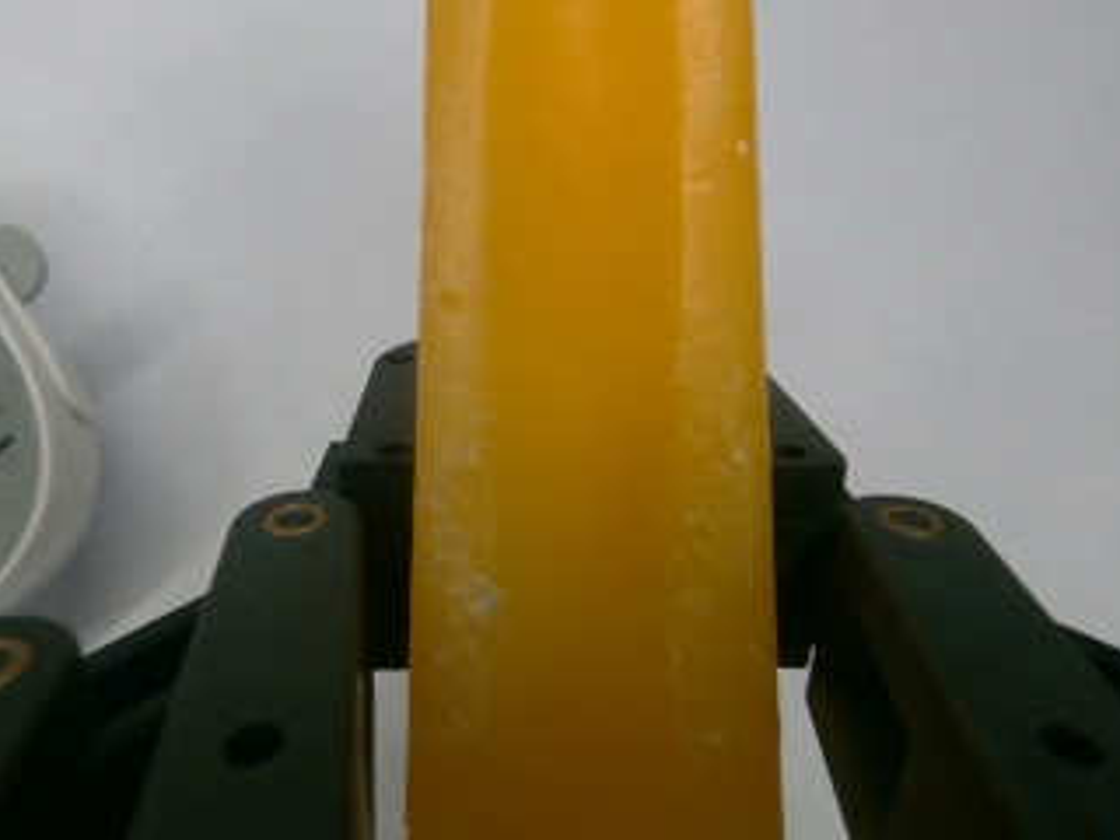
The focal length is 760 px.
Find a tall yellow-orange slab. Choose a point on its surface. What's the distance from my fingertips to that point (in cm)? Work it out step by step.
Where the fingertips would meet: pixel (544, 387), depth ≈ 10.8 cm
Tall yellow-orange slab: pixel (596, 736), depth ≈ 7.0 cm
Forward = object depth - fingertip depth = 7.0 - 10.8 = -3.8 cm
Right of the fingertips ≈ 0.3 cm
Down from the fingertips ≈ 3.4 cm
Distance = √(forward² + right² + down²) = √((-3.8)² + 0.3² + 3.4²) = 5.1 cm
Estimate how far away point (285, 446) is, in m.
0.210
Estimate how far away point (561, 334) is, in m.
0.074
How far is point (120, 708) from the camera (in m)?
0.069
